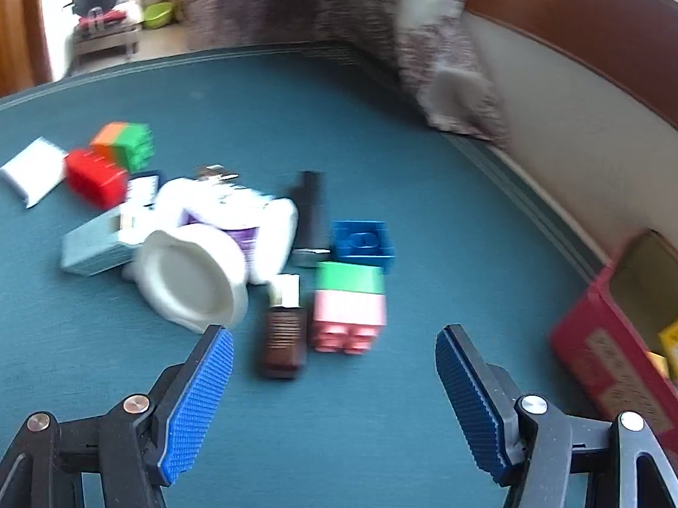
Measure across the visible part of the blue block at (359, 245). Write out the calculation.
Actual size: about 3.8 cm
Edges: (334, 245), (392, 247)
Size in pixels = sqrt((392 - 334)^2 + (247 - 245)^2) = 58 px
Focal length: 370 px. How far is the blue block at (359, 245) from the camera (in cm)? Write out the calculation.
Depth = focal length * actual size / size in pixels = 370 * 3.8 / 58 = 24.2 cm
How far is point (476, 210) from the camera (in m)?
0.30
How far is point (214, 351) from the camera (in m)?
0.10
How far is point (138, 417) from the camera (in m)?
0.07
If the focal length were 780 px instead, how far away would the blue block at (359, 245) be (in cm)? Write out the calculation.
Depth = focal length * actual size / size in pixels = 780 * 3.8 / 58 = 51.1 cm
